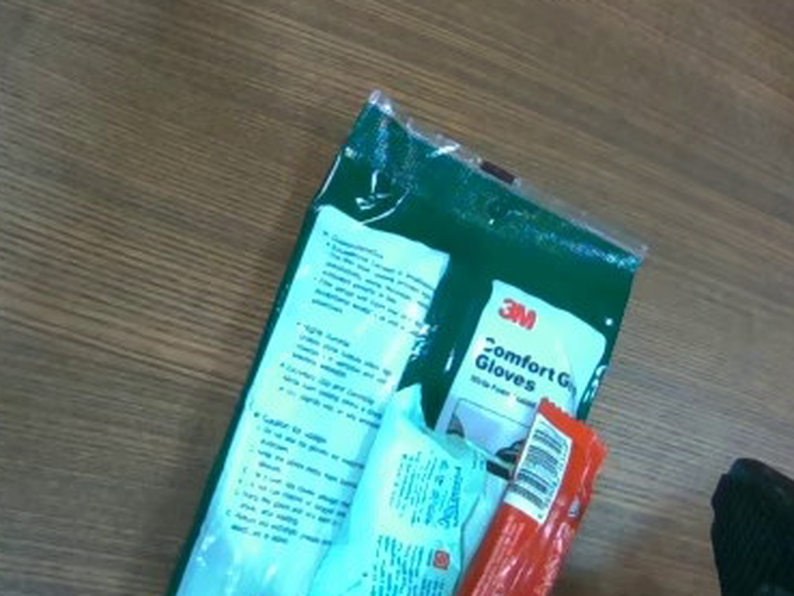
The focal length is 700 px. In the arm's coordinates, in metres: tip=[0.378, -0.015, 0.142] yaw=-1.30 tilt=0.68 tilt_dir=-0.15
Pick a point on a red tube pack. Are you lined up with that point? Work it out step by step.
Red tube pack: pixel (513, 571)
Spot straight below the gripper: (205, 420)
Error right in the picture ~ 0.090 m
Error up in the picture ~ -0.044 m
Picture right, in the arm's axes = (cos(yaw), sin(yaw)) = (cos(-1.30), sin(-1.30)) = (0.267, -0.964)
Picture up, in the arm's axes = (-sin(yaw), cos(yaw)) = (0.964, 0.267)
Move = error right * picture right + error up * picture up = 0.090 * (0.267, -0.964) + (-0.044) * (0.964, 0.267) = (-0.018, -0.099) m
Goal = tip + move = (0.378, -0.015) + (-0.018, -0.099) = (0.360, -0.114) m
Length of the move = sqrt((-0.018)**2 + (-0.099)**2) = 0.101 m
Lined up (within 0.02 m)? 0.101 >= 0.02, so no
